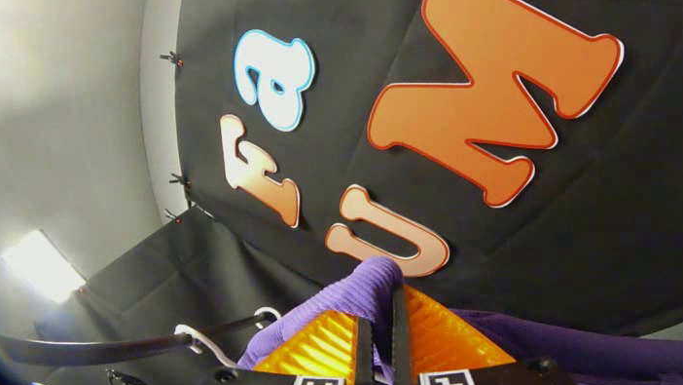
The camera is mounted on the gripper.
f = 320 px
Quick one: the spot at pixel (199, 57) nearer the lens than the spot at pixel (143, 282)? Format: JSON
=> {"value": true}
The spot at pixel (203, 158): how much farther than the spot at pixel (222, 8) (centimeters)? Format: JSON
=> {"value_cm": 35.5}
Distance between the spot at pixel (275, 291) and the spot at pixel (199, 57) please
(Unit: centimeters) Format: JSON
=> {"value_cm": 86.7}
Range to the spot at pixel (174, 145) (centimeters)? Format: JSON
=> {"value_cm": 106.8}
